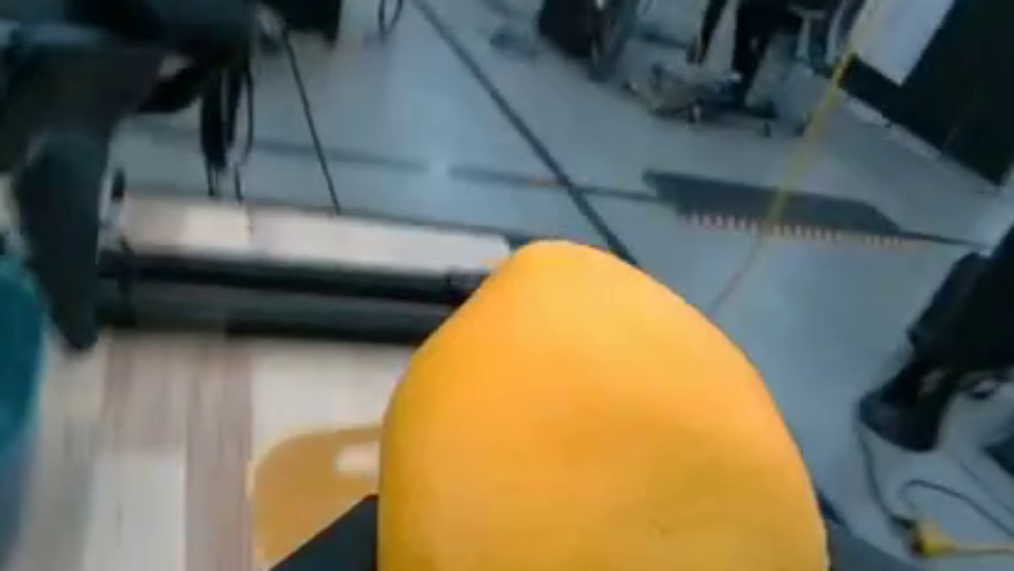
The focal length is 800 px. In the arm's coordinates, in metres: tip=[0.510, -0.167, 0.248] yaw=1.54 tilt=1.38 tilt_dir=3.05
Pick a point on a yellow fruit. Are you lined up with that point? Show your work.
Yellow fruit: pixel (601, 552)
Spot straight below the gripper: (577, 537)
Error right in the image ≈ -0.006 m (measured parallel to the ground, though from here the point appears right of the landing spot)
Error up in the image ≈ -0.025 m
Image right, in the arm's axes = (cos(yaw), sin(yaw)) = (cos(1.54), sin(1.54)) = (0.031, 1.000)
Image up, in the arm's axes = (-sin(yaw), cos(yaw)) = (-1.000, 0.031)
Move = error right × image right + error up × image up = -0.006 × (0.031, 1.000) + (-0.025) × (-1.000, 0.031) = (0.025, -0.007) m
New position = tip + move = (0.510, -0.167) + (0.025, -0.007) = (0.535, -0.174) m
Length of the move = √(0.025² + (-0.007)²) = 0.026 m
Lined up (within 0.02 m)? 0.026 ≥ 0.02, so no
